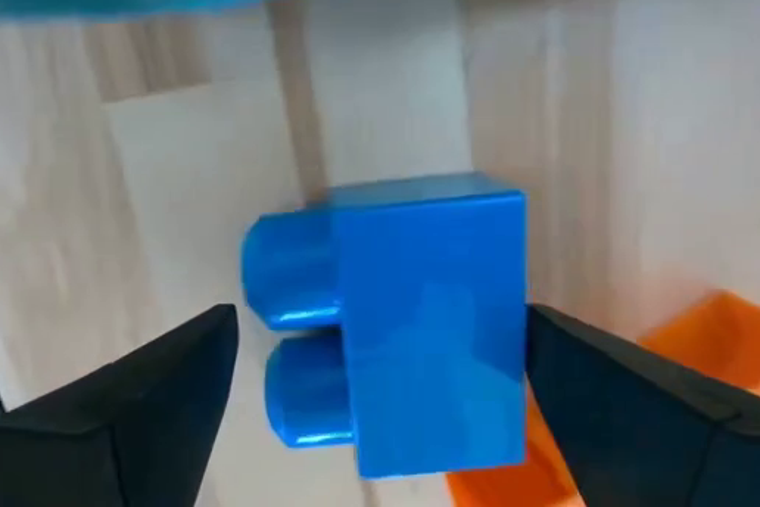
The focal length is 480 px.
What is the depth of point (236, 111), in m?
0.11
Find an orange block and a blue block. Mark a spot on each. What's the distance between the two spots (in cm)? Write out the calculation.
Orange block: pixel (728, 344), depth ≈ 11.5 cm
Blue block: pixel (426, 330), depth ≈ 9.9 cm
Offset in the image plane ≈ 7.7 cm
Depth offset = 11.5 - 9.9 = 1.6 cm
Straight-line distance = √(offset in the image plane² + depth offset²) = √(7.7² + 1.6²) = 7.9 cm
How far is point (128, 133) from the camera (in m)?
0.11
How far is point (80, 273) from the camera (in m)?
0.12
